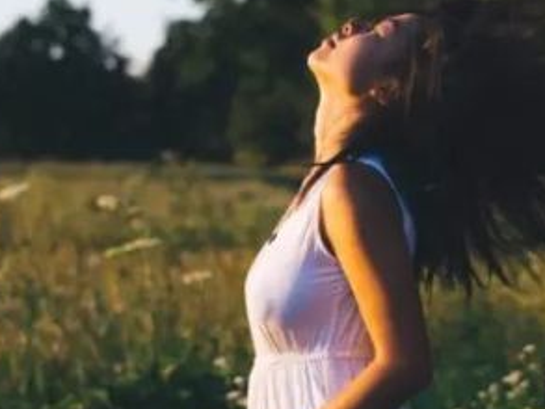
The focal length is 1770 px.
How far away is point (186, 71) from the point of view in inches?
2199

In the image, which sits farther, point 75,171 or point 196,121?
point 196,121

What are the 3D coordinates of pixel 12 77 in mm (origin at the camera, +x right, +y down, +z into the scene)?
(-11450, -5621, 78841)

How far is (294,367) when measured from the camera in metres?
3.26

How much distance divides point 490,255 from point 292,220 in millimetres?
495

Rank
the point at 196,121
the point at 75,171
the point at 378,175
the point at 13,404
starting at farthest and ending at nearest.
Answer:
the point at 196,121 > the point at 75,171 > the point at 13,404 > the point at 378,175

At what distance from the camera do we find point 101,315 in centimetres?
936

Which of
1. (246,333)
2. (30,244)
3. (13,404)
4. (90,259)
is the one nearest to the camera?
(13,404)

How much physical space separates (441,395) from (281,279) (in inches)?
182

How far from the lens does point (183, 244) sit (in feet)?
46.3

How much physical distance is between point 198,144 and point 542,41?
6946cm

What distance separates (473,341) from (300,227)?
5.85 metres

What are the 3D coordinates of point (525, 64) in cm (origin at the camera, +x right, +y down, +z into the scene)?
(53, -30, 371)

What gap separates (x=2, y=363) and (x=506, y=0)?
16.6ft

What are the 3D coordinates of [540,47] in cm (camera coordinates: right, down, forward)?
(58, -34, 379)

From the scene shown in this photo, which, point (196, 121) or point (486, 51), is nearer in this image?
point (486, 51)

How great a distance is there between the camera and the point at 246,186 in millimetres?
26191

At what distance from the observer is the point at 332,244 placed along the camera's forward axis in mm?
3148

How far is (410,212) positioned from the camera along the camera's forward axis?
3352mm

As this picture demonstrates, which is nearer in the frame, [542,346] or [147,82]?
[542,346]

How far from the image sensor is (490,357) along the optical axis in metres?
8.46

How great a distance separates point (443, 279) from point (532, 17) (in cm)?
63

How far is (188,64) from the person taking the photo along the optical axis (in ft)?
183
